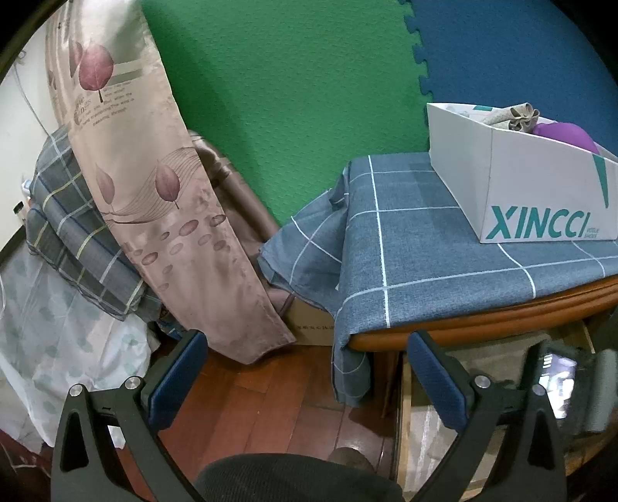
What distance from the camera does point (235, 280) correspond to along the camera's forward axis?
543 mm

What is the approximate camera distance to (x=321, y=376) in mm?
609

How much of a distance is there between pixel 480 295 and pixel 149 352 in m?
0.961

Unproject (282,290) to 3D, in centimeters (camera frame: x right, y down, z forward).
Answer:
(-5.9, 6.7, 55.1)

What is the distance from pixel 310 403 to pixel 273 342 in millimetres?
199

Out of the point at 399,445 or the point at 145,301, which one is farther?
the point at 145,301

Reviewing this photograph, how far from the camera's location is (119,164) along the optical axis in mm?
347

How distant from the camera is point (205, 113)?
504 mm

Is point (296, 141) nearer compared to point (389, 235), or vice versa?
point (389, 235)

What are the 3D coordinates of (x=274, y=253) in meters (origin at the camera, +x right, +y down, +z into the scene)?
(-0.074, -0.019, 0.525)

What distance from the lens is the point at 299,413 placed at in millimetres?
537

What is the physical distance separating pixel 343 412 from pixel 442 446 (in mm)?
339

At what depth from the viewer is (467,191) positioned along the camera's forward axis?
202 millimetres

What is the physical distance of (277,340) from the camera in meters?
0.626

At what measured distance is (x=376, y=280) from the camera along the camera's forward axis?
186mm

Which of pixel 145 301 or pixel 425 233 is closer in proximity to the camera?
pixel 425 233

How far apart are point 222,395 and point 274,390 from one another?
0.572 feet
